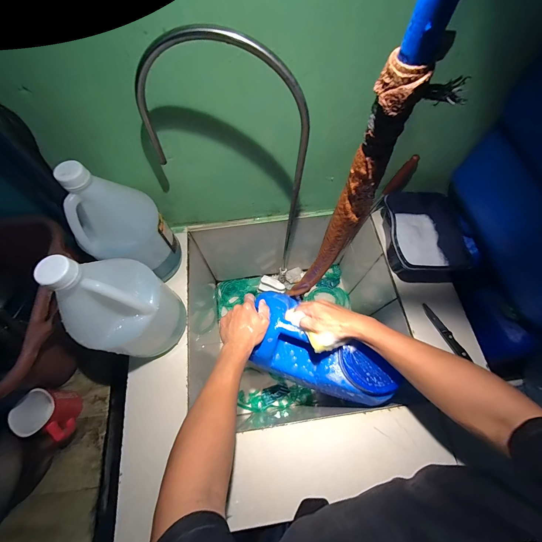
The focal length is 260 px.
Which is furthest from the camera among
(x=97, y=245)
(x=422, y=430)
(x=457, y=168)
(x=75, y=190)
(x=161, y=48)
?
(x=457, y=168)

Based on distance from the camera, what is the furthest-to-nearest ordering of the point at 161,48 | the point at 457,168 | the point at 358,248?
1. the point at 358,248
2. the point at 457,168
3. the point at 161,48

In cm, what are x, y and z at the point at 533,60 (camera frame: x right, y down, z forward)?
(41.1, -32.9, 40.3)

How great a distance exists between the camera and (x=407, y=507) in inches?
11.19

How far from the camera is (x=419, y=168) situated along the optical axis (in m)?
0.613

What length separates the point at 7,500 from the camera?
0.458 meters

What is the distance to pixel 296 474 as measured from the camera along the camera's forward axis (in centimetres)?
46.5

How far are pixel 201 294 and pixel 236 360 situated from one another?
566mm

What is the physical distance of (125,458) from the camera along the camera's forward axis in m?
0.477

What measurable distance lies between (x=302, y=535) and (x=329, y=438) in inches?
8.17

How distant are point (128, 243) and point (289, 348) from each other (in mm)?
376

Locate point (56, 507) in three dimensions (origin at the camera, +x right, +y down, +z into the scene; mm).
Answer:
(-409, 451, 491)

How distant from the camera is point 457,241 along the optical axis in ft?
1.992

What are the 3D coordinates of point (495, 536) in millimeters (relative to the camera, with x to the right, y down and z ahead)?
(177, 209, 203)

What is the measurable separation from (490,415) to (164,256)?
1.889 feet

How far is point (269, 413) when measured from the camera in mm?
816

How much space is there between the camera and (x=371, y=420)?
1.649 ft

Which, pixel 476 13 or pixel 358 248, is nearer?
pixel 476 13

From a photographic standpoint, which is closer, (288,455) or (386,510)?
(386,510)

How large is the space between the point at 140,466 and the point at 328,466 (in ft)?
1.168

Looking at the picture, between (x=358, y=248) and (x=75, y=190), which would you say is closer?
(x=75, y=190)

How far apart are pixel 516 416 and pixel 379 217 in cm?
49.7

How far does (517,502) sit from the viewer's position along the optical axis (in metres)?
0.231
